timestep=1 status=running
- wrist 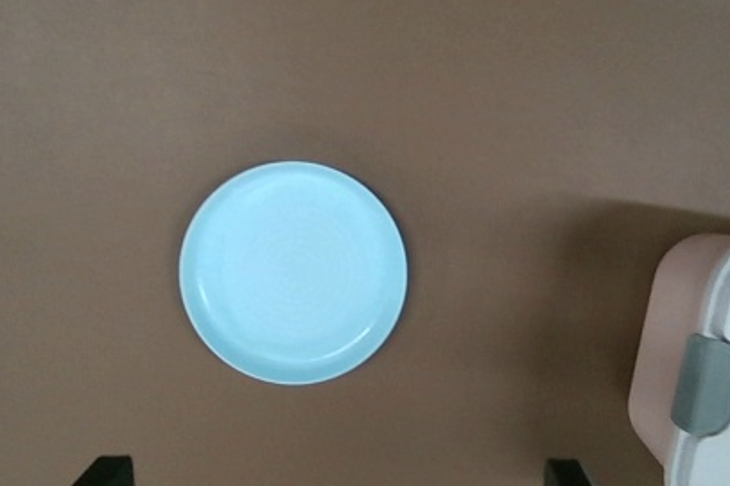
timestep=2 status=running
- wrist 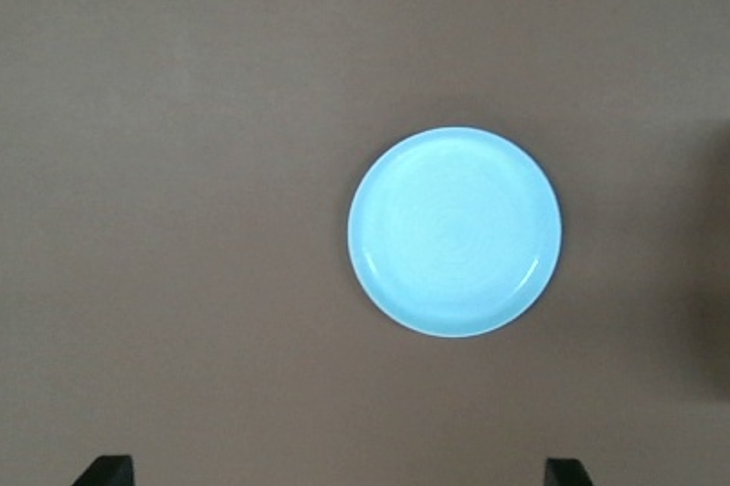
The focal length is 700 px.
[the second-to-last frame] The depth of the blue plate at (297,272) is 58.8 centimeters.
